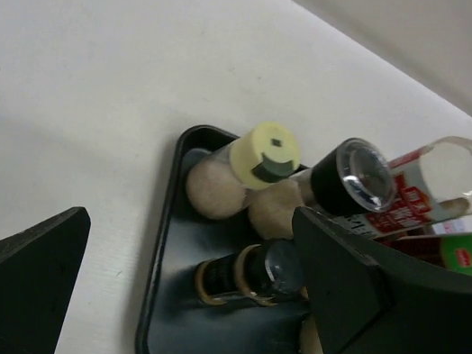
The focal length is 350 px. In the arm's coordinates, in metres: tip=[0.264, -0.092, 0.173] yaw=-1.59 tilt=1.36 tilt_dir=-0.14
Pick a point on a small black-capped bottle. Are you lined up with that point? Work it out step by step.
Small black-capped bottle: pixel (264, 274)
Going straight down, the gripper lands at: (96, 275)
Error right in the image ~ 0.085 m
Error up in the image ~ -0.008 m
Image right, in the arm's axes = (cos(yaw), sin(yaw)) = (cos(-1.59), sin(-1.59)) = (-0.019, -1.000)
Image up, in the arm's axes = (-sin(yaw), cos(yaw)) = (1.000, -0.019)
Move = error right * image right + error up * image up = 0.085 * (-0.019, -1.000) + (-0.008) * (1.000, -0.019) = (-0.010, -0.085) m
Goal = tip + move = (0.264, -0.092) + (-0.010, -0.085) = (0.254, -0.177) m
Length of the move = sqrt((-0.010)**2 + (-0.085)**2) = 0.086 m
Lined up (within 0.02 m)? 0.086 >= 0.02, so no
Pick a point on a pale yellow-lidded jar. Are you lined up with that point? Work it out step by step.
Pale yellow-lidded jar: pixel (222, 185)
Going straight down, the gripper lands at: (96, 275)
Error right in the image ~ 0.083 m
Error up in the image ~ 0.073 m
Image right, in the arm's axes = (cos(yaw), sin(yaw)) = (cos(-1.59), sin(-1.59)) = (-0.019, -1.000)
Image up, in the arm's axes = (-sin(yaw), cos(yaw)) = (1.000, -0.019)
Move = error right * image right + error up * image up = 0.083 * (-0.019, -1.000) + 0.073 * (1.000, -0.019) = (0.071, -0.084) m
Goal = tip + move = (0.264, -0.092) + (0.071, -0.084) = (0.335, -0.176) m
Length of the move = sqrt(0.071**2 + (-0.084)**2) = 0.110 m
Lined up (within 0.02 m)? 0.110 >= 0.02, so no
